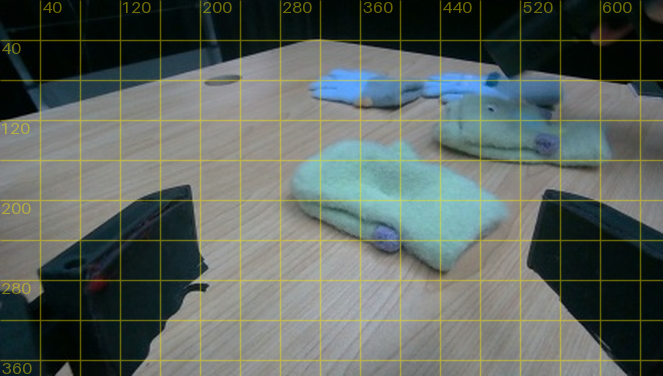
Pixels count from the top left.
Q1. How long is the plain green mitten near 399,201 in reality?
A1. 10.7 centimeters

